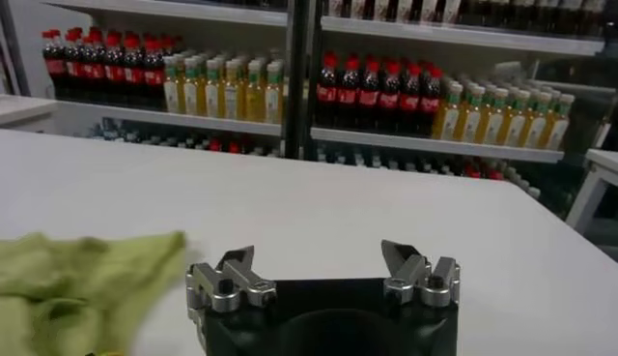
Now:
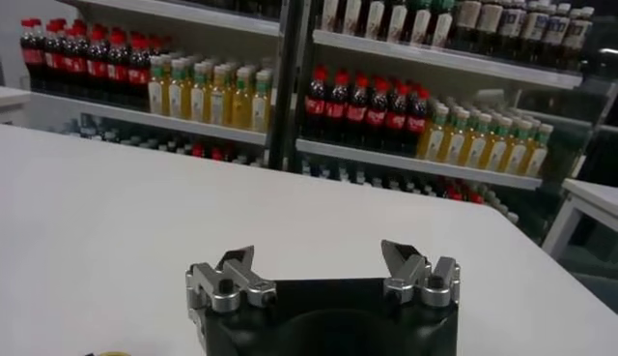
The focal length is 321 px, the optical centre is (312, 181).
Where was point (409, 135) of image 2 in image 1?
[424, 116]
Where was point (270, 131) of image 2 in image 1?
[285, 121]
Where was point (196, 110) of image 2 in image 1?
[211, 106]
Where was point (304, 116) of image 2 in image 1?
[317, 104]
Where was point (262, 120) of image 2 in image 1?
[275, 111]
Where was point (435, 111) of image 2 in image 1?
[449, 90]
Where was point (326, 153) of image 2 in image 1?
[341, 139]
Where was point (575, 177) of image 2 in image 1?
[600, 147]
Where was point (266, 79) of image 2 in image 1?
[277, 71]
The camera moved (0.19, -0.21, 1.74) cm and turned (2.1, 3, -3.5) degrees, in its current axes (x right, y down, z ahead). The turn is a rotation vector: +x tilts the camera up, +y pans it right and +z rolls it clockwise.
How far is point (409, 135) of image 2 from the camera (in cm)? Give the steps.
In image 1: (424, 116)
Lens distortion: small
With the camera's turn undone = (424, 116) rotated by (-2.1, -3, 3.5) degrees = (408, 135)
Parallax in x = 408 - 409 = -1 px, too small to triangulate
Estimated depth ~ 111.5 cm
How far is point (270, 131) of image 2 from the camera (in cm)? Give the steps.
In image 1: (285, 121)
Lens distortion: small
With the camera's turn undone = (285, 121) rotated by (-2.1, -3, 3.5) degrees = (272, 131)
Parallax in x = 272 - 270 = 2 px, too small to triangulate
Estimated depth ~ 101.9 cm
